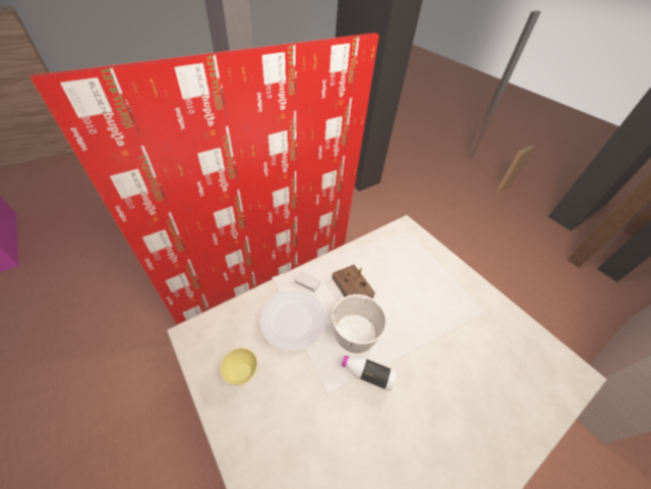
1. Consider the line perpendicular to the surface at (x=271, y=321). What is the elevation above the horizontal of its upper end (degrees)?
72
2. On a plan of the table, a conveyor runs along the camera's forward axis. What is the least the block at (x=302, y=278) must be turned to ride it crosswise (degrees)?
28
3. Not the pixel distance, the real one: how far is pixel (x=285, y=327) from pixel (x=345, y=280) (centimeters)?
24
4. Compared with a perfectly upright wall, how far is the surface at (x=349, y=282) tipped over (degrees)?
88
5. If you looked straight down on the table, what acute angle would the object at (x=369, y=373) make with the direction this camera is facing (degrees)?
72
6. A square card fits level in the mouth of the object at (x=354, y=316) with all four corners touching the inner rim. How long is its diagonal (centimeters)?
14
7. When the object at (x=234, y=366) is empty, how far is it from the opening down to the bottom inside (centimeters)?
4
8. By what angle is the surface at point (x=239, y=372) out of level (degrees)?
1
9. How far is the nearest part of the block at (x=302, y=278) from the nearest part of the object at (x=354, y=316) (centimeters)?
12
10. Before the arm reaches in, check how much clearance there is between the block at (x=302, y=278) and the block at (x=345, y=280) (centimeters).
4
